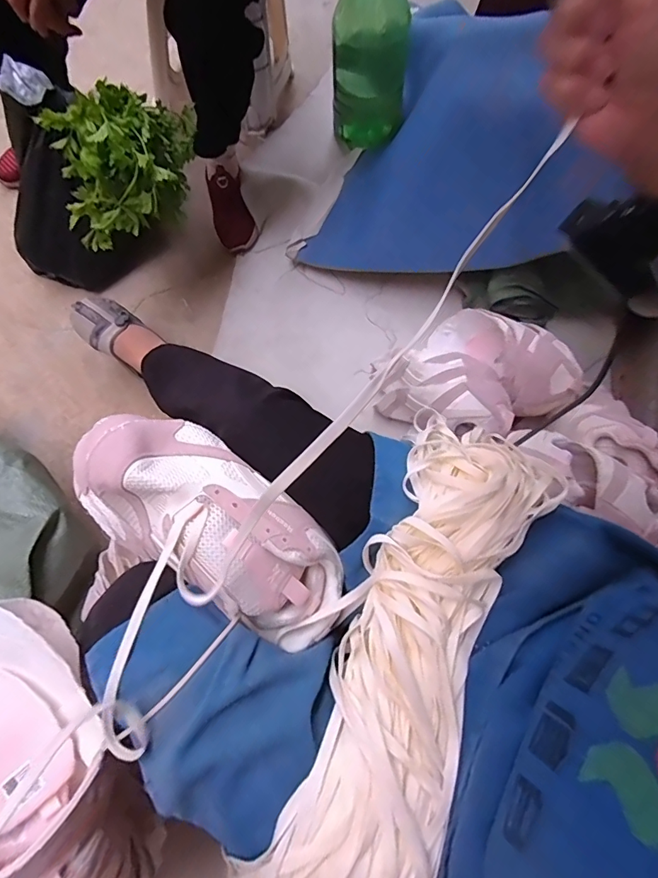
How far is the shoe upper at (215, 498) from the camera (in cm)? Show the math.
Edges: (86, 595), (342, 595)
True size: about 21.5 cm
Size in pixels = 342 - 86 = 256 px
Focal length: about 450 px
Distance = focal length * true size / size in pixels = 450 * 21.5 / 256 = 37.8 cm
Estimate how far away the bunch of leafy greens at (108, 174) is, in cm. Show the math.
Edges: (106, 79), (106, 251)
True size: about 26.4 cm
Size in pixels = 251 - 79 = 172 px
Distance = focal length * true size / size in pixels = 450 * 26.4 / 172 = 69.1 cm
